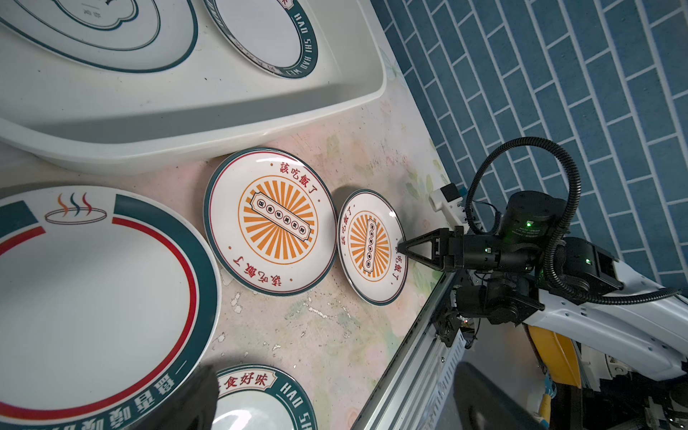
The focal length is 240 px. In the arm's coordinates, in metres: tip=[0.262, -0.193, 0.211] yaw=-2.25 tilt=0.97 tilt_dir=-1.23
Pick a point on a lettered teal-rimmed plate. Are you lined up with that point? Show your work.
Lettered teal-rimmed plate: pixel (263, 399)
Where the gripper would land if lowered straight down: (210, 342)
Gap right in the image ≈ 0.057 m
Gap up in the image ≈ -0.054 m
Image right, in the arm's axes = (cos(yaw), sin(yaw)) = (cos(-2.25), sin(-2.25)) = (-0.628, -0.778)
Image up, in the arm's axes = (-sin(yaw), cos(yaw)) = (0.778, -0.628)
Move = gap right * image right + gap up * image up = 0.057 * (-0.628, -0.778) + (-0.054) * (0.778, -0.628) = (-0.078, -0.010) m
New position = tip + move = (0.262, -0.193) + (-0.078, -0.010) = (0.184, -0.203) m
Distance to move = sqrt((-0.078)^2 + (-0.010)^2) = 0.079 m
Lined up (within 0.02 m)? 0.079 >= 0.02, so no
